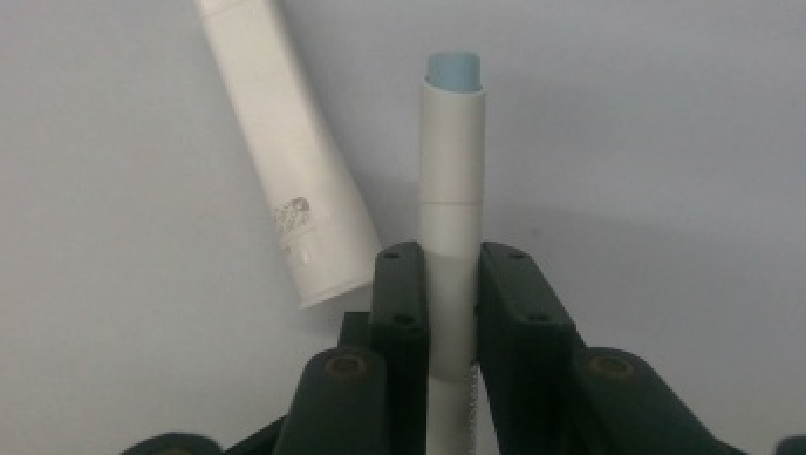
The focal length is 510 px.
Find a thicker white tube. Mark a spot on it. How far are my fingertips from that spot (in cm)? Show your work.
Where the fingertips would meet: at (436, 283), depth ≈ 11.2 cm
Thicker white tube: at (329, 240), depth ≈ 12.0 cm
Forward = object depth − fingertip depth = 12.0 − 11.2 = 0.8 cm
Right of the fingertips ≈ -2.5 cm
Down from the fingertips ≈ -1.0 cm
Total distance = √(forward² + right² + down²) = √(0.8² + (-2.5)² + (-1.0)²) = 2.8 cm
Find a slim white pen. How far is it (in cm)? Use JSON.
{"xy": [453, 120], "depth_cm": 8.3}
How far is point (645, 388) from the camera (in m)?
0.061
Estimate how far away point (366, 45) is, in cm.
14.5
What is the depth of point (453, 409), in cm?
9.1
